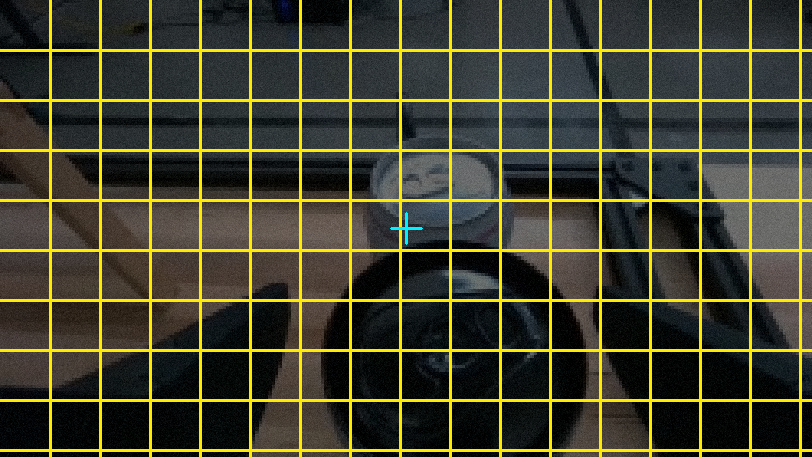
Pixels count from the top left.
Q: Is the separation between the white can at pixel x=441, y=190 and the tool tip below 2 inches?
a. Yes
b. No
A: b
